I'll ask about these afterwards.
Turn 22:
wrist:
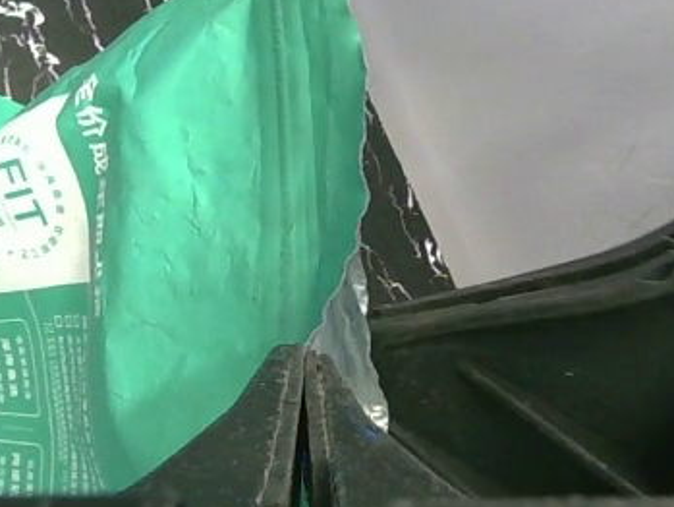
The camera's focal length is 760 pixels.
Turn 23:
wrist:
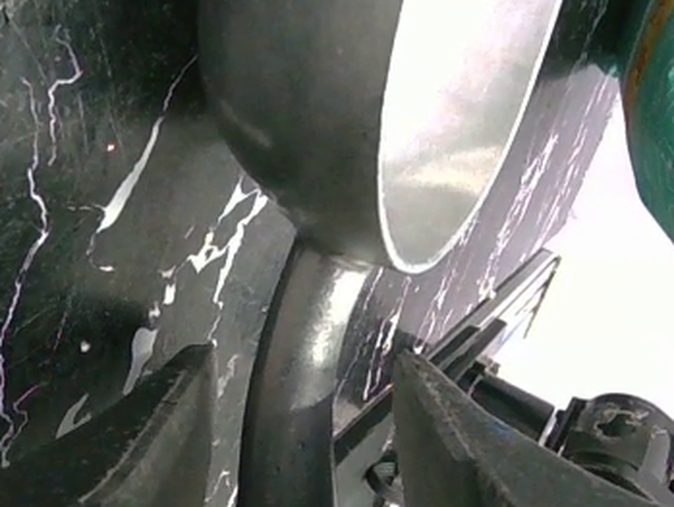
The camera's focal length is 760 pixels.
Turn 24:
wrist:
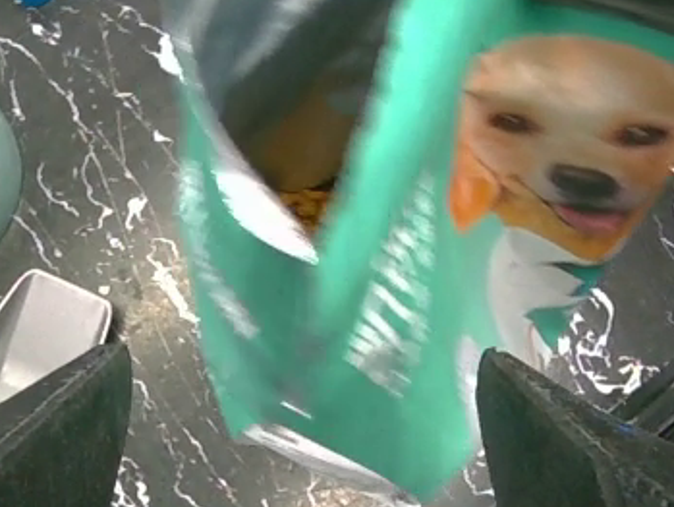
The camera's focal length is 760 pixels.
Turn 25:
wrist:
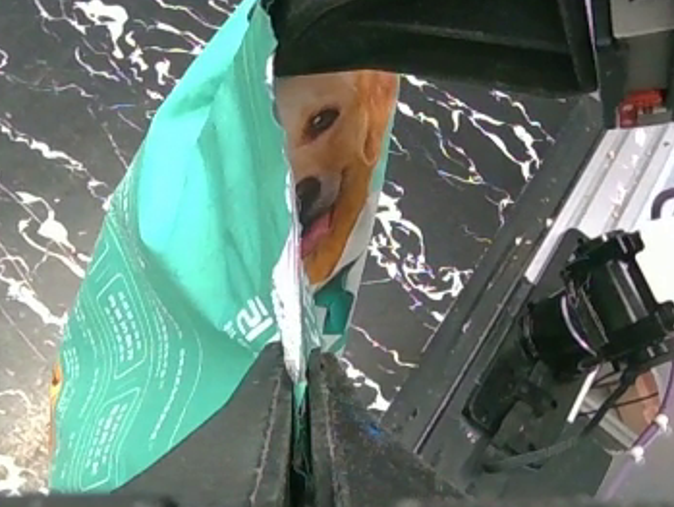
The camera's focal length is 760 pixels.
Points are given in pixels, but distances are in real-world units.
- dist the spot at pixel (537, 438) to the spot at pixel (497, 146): 250 mm
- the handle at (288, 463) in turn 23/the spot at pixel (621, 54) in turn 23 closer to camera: the handle at (288, 463) in turn 23
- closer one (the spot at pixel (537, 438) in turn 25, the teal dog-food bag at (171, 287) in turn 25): the teal dog-food bag at (171, 287) in turn 25
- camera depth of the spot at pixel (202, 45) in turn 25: 602 mm
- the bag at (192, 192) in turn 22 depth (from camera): 174 mm
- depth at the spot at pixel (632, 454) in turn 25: 575 mm
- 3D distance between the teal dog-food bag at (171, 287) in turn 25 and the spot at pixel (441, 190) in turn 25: 448 mm
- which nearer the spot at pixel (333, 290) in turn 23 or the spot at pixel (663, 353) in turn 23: the spot at pixel (333, 290) in turn 23
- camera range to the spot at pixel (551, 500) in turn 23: 77 mm
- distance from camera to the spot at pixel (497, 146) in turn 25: 658 mm
